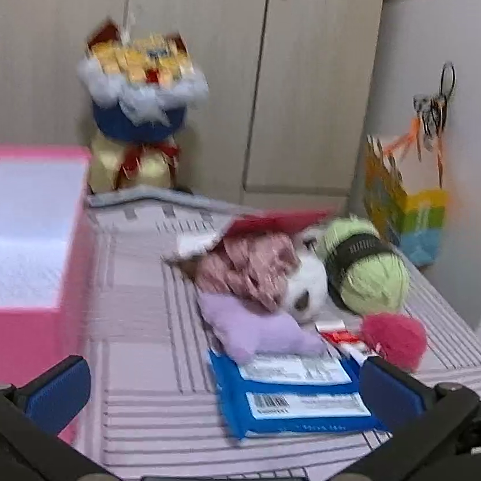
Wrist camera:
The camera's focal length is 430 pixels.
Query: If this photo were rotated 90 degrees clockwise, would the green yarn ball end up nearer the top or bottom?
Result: Bottom.
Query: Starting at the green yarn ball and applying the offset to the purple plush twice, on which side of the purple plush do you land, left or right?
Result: Left.
